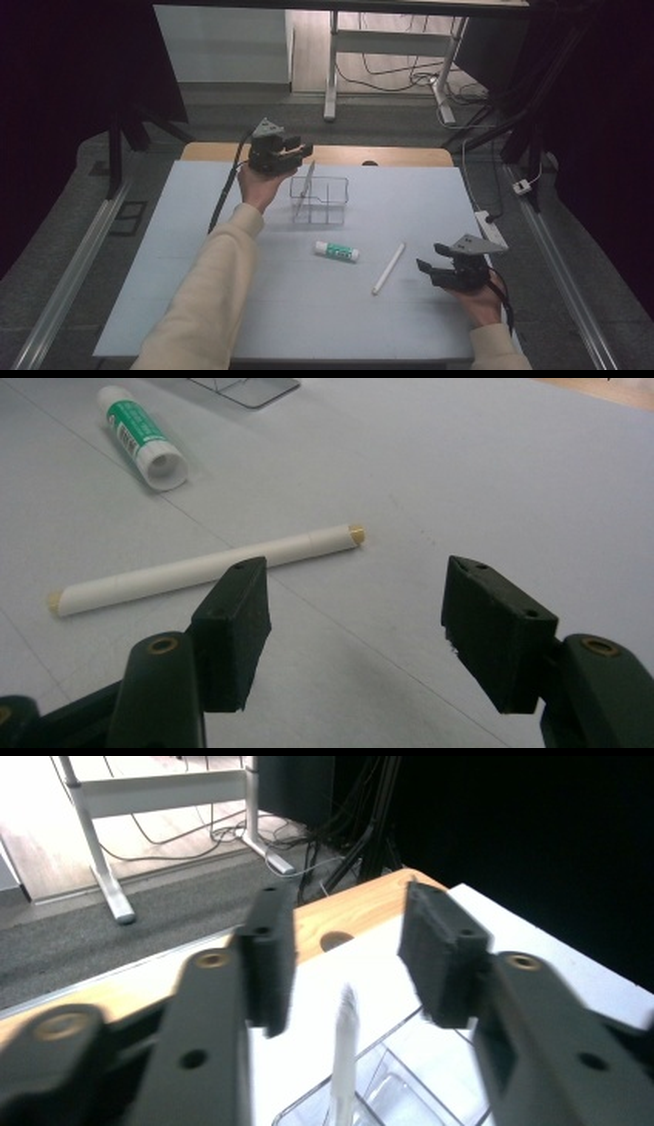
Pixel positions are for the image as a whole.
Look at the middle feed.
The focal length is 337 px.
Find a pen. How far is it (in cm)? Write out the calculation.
Pixel: (204, 568)
Opposite edges: (49, 605), (364, 531)
Span in pixels = sqrt((364 - 49)**2 + (605 - 531)**2) = 324 px
Actual span ~ 14.6 cm
Depth = focal length * actual span / span in pixels = 337 * 14.6 / 324 = 15.2 cm
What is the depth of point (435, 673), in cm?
13.9
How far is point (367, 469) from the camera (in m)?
0.22
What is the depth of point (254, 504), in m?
0.20
